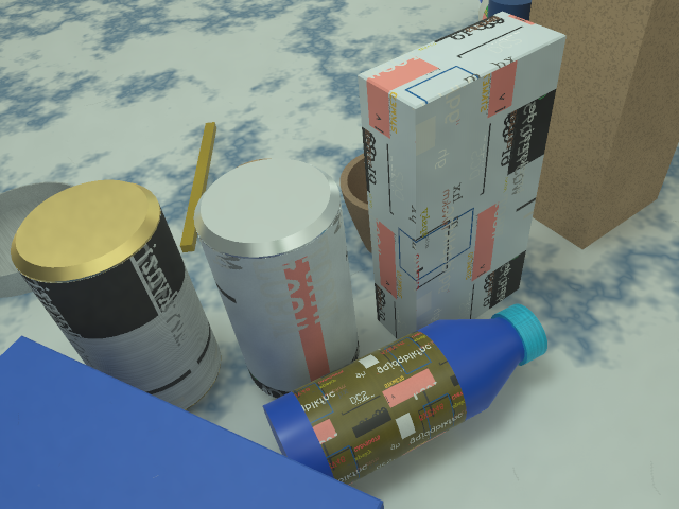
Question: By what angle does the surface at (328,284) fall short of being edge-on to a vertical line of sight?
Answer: Roughly 0°

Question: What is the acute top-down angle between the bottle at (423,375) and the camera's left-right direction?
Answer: Roughly 27°

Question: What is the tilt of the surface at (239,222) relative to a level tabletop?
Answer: Roughly 0°

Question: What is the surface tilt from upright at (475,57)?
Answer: Roughly 90°

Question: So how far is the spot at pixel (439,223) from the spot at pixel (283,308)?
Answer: Roughly 82 millimetres

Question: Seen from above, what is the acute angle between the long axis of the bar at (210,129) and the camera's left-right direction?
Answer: Roughly 87°

